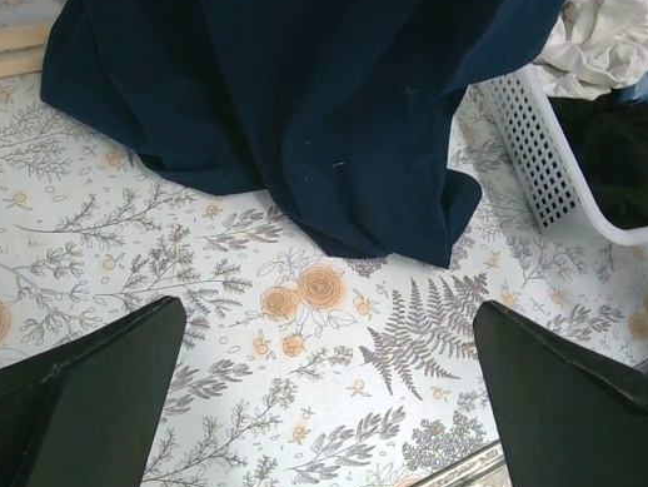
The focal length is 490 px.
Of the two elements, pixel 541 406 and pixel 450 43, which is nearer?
pixel 541 406

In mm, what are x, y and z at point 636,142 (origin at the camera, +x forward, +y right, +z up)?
(482, 317, 103)

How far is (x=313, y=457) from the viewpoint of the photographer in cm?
38.4

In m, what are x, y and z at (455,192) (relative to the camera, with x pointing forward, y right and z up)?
(0.473, 0.129, 0.050)

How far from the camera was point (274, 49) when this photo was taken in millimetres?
342

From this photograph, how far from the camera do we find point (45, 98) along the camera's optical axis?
0.418 meters

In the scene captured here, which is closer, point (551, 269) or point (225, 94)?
point (225, 94)

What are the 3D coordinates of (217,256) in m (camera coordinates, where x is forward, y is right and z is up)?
(0.422, -0.092, -0.011)

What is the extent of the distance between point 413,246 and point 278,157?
0.142 m

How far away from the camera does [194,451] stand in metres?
0.364

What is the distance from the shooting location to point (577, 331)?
1.609 ft

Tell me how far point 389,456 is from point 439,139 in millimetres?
273

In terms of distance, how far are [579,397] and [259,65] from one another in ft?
1.074

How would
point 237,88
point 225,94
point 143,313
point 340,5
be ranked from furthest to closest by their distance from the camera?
point 225,94 → point 237,88 → point 340,5 → point 143,313

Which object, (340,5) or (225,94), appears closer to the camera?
(340,5)

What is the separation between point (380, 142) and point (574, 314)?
0.929 feet

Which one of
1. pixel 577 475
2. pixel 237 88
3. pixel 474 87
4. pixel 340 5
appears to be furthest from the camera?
pixel 474 87

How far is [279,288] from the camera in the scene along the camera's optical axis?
16.77 inches

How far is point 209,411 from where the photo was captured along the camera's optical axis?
0.377m

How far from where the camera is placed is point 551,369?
0.100m

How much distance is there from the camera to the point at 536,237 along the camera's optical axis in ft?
1.699

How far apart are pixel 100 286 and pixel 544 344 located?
36.3 centimetres

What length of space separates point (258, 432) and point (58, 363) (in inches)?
12.28
